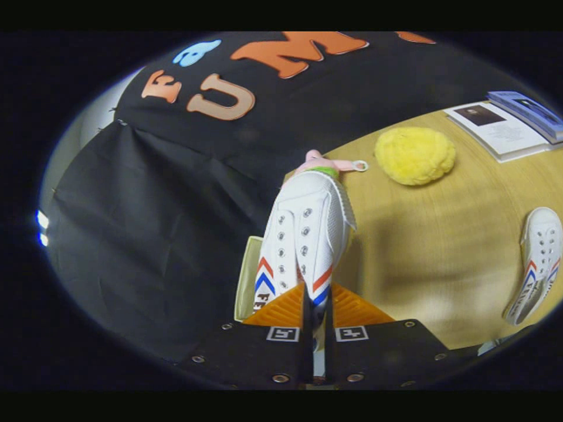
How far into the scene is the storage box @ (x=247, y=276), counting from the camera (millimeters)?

434 mm

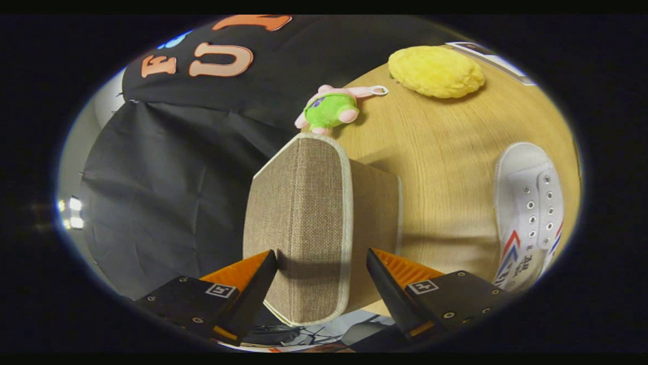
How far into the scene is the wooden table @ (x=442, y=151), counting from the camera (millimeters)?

250 mm

